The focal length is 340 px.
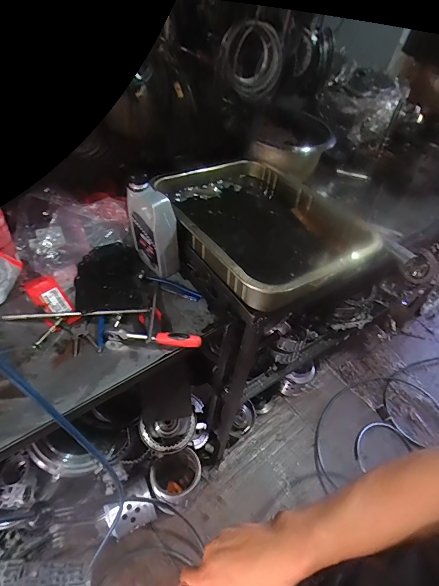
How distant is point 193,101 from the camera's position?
801 mm

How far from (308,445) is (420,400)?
536 millimetres

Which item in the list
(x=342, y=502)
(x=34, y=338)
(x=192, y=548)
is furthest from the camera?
(x=192, y=548)

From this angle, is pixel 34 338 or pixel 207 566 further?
pixel 34 338

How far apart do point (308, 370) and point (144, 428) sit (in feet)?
2.555

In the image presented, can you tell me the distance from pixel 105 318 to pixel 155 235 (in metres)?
0.209

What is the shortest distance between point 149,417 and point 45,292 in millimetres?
401

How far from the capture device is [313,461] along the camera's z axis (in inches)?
50.23

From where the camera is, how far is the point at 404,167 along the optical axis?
41.20 inches

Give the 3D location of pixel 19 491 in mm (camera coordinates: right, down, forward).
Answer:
(-436, 433, 733)

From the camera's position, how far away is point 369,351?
1.582 m

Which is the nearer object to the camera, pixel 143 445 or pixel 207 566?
pixel 207 566

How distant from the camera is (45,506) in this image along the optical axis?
653mm

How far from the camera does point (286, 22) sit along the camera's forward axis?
35.01 inches

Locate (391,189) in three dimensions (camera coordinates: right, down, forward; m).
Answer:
(0.585, -0.353, 1.141)

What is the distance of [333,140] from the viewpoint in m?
1.115

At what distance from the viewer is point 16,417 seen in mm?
565

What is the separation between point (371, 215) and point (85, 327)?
94.4cm

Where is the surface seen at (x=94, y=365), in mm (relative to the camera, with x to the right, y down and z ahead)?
(-240, 139, 648)

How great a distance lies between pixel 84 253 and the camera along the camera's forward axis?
86.2 centimetres

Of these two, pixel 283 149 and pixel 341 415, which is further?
pixel 341 415

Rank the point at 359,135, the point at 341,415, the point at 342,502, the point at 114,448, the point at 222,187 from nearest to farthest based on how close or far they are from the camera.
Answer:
the point at 342,502 < the point at 114,448 < the point at 222,187 < the point at 359,135 < the point at 341,415

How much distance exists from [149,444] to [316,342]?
597 mm
